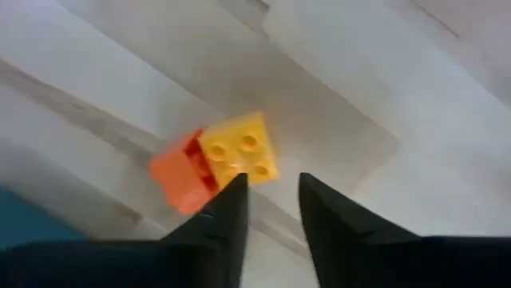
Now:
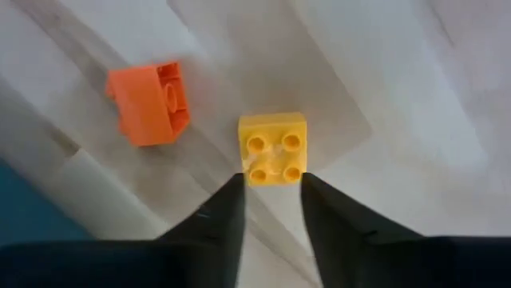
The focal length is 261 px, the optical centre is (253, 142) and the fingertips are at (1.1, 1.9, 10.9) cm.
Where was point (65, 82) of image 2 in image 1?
[119, 168]
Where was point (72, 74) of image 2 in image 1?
[122, 161]
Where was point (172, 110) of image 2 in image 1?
[205, 175]
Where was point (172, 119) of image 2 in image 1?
[207, 182]
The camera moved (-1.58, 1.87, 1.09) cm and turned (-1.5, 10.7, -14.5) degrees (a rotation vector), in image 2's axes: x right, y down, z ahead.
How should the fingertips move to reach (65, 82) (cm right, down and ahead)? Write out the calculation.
Match in image 1: (119, 168)
Lens distortion: small
Without the rotation = (119, 168) rotated by (1.5, -10.7, 14.5) degrees = (49, 119)
Parallax in y = 119 − 82 = 37 px
Pixels from centre = 119 − 142 = -23 px
Depth = (focal length × move down − pixels from centre × move ahead) ÷ parallax = (261 × 1.87 − (-23) × 1.09) ÷ 37 = (488.07 − (-25.07)) ÷ 37 = 513.14 ÷ 37 = 13.9 cm
Right of the camera ≈ -10.2 cm
Down from the camera ≈ -3.2 cm
From the fingertips = (right, down, depth) − fingertips = (-10.2, -3.2, 13.9) − (1.1, 1.9, 10.9) = (-11.3, -5.1, 3.0) cm
Would closing now pinch that exact spot? no
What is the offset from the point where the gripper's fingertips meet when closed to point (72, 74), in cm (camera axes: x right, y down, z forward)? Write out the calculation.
Match in image 1: (122, 161)
Lens distortion: small
Without the rotation = (122, 161) rotated by (1.5, -10.7, 14.5) degrees = (54, 112)
Parallax in y = 112 − 74 = 38 px
Pixels from centre = 112 − 142 = -30 px
Depth = (focal length × move down − pixels from centre × move ahead) ÷ parallax = (261 × 1.87 − (-30) × 1.09) ÷ 38 = (488.07 − (-32.7)) ÷ 38 = 520.77 ÷ 38 = 13.7 cm
Right of the camera ≈ -9.7 cm
Down from the camera ≈ -3.6 cm
From the fingertips = (right, down, depth) − fingertips = (-9.7, -3.6, 13.7) − (1.1, 1.9, 10.9) = (-10.8, -5.5, 2.8) cm
Would closing now pinch that exact spot? no
